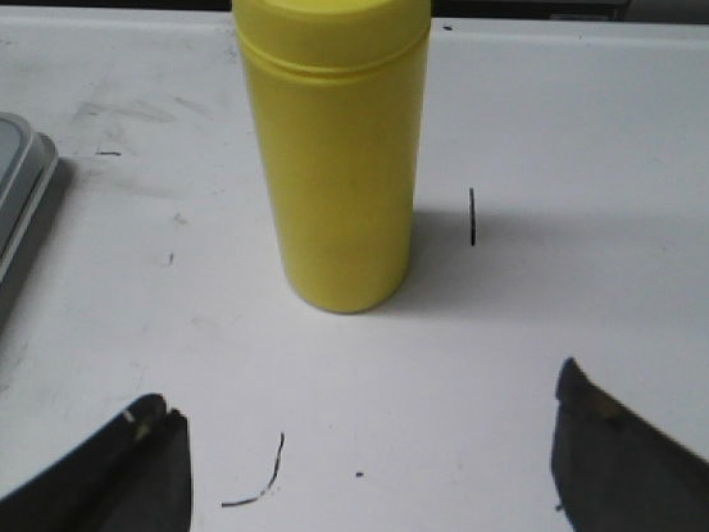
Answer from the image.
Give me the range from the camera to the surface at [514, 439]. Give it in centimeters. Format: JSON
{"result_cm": 27.0}

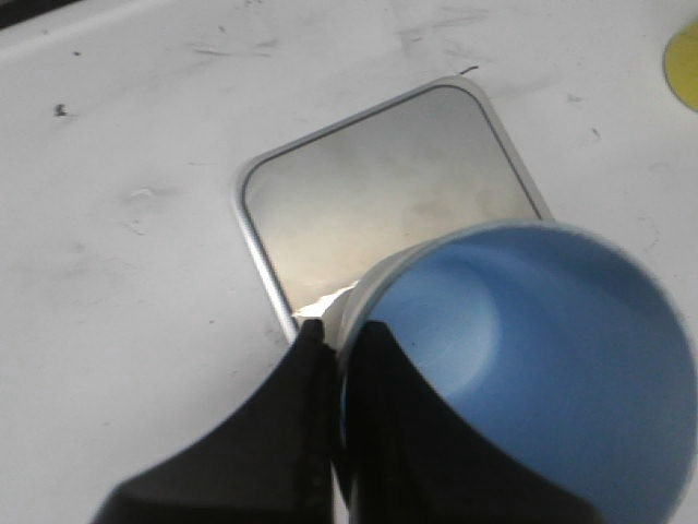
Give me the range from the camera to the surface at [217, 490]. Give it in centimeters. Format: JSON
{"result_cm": 5.9}

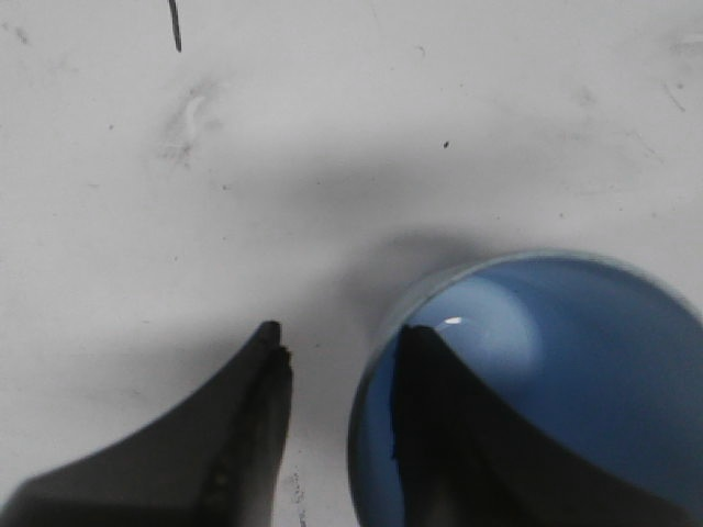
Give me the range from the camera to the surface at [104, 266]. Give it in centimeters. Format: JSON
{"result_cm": 17.9}

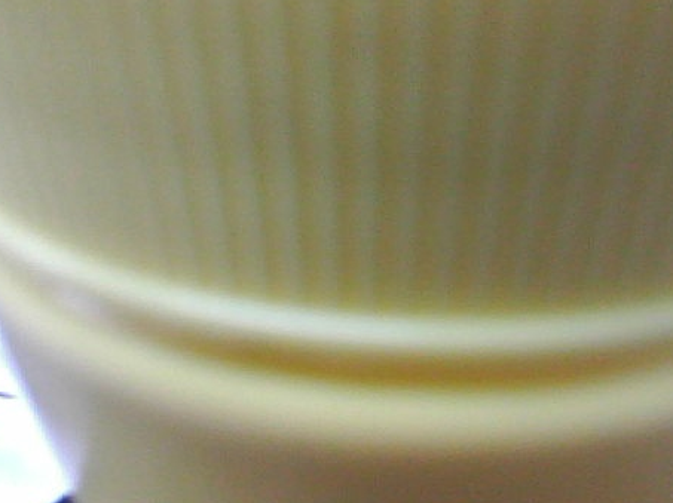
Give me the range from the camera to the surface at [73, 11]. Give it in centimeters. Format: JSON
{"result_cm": 13.2}

